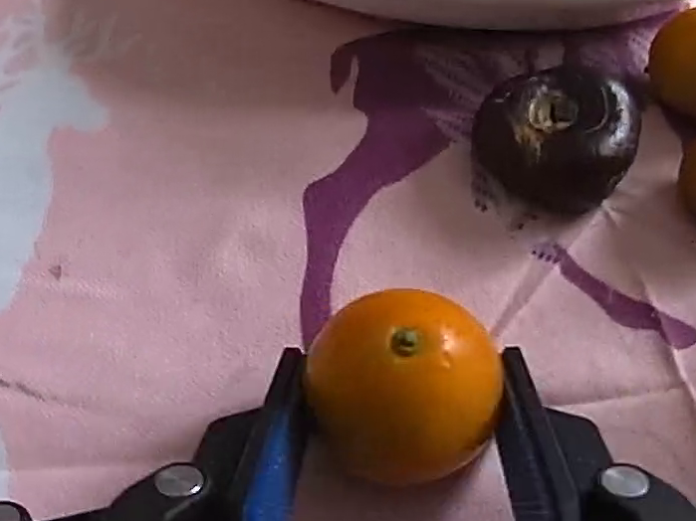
Is the gripper opening of 1in too narrow to fit around the dark fruit near (555, 133)? (Y/N) Y.
From what you can see, is the orange near (399, 371) narrow enough to fit between fingers opened to 3in? (Y/N) Y.
which direction does the dark fruit near (555, 133) need to be dragged to reach the orange near (399, 371), right or left? Left.
Moving the dark fruit near (555, 133) so it sits at the orange near (399, 371): farther from the camera, or closer to the camera? Closer.
